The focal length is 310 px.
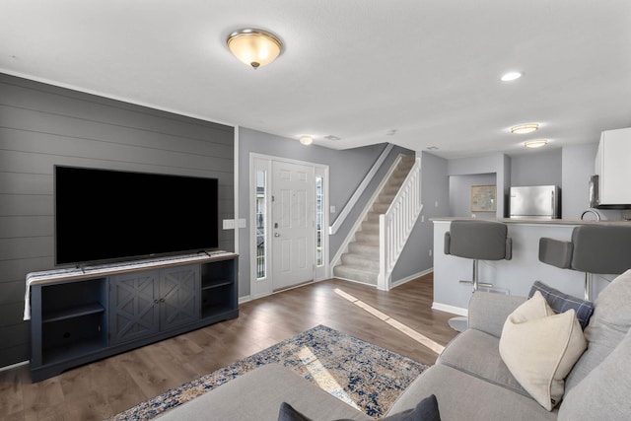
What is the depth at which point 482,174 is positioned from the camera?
7082mm

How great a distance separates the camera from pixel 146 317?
289cm

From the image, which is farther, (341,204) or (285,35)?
(341,204)

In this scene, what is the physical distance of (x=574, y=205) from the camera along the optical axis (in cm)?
538

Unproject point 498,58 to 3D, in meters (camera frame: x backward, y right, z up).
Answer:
(-2.27, 1.36, 1.13)

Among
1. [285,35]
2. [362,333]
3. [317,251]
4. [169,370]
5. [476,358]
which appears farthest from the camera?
[317,251]

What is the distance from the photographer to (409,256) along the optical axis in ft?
17.8

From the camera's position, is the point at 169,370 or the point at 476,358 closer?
the point at 476,358

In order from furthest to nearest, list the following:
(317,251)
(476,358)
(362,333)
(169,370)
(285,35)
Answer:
(317,251), (362,333), (169,370), (285,35), (476,358)

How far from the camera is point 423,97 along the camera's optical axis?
3.07 meters

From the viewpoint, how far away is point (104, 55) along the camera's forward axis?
2252 millimetres

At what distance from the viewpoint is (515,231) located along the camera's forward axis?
3406 mm

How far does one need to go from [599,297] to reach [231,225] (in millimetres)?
3573

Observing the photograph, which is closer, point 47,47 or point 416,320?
point 47,47

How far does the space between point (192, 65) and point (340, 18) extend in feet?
4.14

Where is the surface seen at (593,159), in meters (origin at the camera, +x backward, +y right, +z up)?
(-5.09, 4.63, 0.85)

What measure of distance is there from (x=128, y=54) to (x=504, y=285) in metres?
4.25

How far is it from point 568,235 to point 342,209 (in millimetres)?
3437

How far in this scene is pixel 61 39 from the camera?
204 cm

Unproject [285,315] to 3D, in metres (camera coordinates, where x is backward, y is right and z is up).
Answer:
(-3.68, -0.36, -1.26)

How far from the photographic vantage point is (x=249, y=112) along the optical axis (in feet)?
11.7

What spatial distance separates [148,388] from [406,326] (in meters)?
2.45

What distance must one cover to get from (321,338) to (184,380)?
4.11 feet
